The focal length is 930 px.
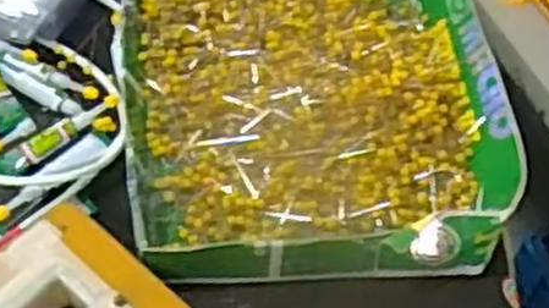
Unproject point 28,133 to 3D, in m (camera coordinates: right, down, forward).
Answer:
(-0.152, -0.012, 0.567)

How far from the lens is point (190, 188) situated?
0.54 meters

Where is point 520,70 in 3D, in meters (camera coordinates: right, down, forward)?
(0.164, -0.056, 0.635)

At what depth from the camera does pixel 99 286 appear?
0.47 m

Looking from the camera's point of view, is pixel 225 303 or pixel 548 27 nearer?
pixel 225 303

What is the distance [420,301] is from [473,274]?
0.128 feet

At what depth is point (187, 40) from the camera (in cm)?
60.0

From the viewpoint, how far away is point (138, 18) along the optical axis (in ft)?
1.99

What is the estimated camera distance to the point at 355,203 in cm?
53.5

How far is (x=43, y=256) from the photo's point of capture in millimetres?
472

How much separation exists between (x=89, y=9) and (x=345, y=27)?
17.8 cm

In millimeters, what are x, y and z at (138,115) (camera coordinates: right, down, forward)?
(-82, -23, 560)

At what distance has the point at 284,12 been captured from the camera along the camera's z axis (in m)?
0.60

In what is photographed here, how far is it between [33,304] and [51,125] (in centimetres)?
13.9

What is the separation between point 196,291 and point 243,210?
0.06 meters

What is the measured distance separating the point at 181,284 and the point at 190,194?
5.7cm

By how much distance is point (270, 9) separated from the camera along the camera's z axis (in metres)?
0.61

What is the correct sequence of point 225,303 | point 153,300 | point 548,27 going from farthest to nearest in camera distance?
1. point 548,27
2. point 225,303
3. point 153,300

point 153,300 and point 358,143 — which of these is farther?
point 358,143

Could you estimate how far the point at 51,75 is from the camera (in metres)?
0.59

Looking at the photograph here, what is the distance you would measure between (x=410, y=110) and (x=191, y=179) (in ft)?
0.45

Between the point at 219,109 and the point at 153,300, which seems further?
the point at 219,109

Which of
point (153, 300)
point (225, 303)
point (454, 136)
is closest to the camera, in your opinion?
point (153, 300)
